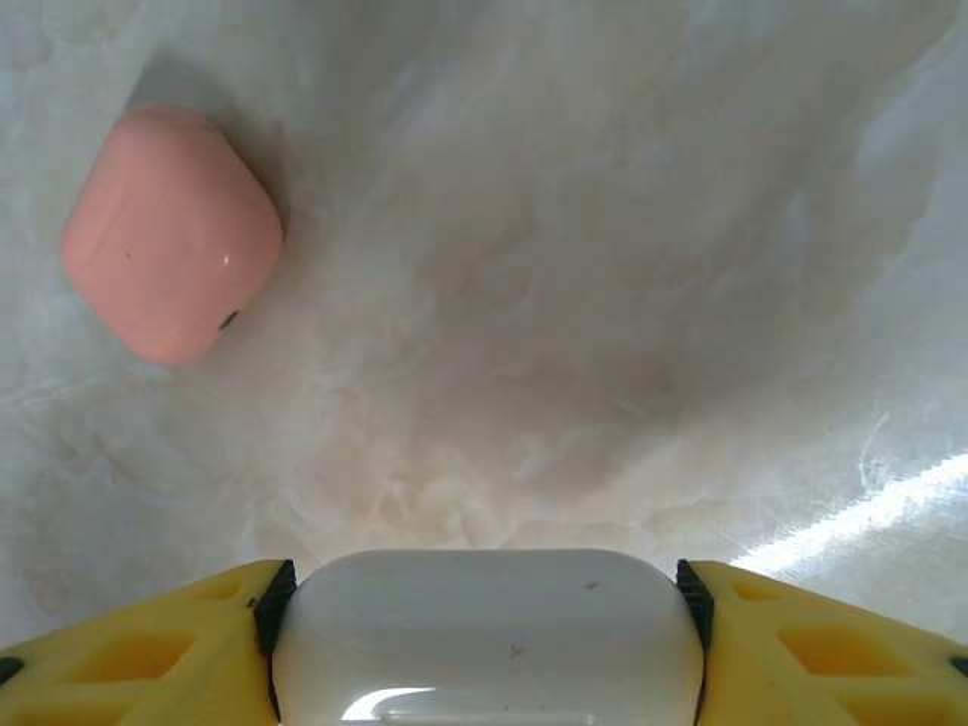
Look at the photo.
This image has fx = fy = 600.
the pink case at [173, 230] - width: 0.043 metres
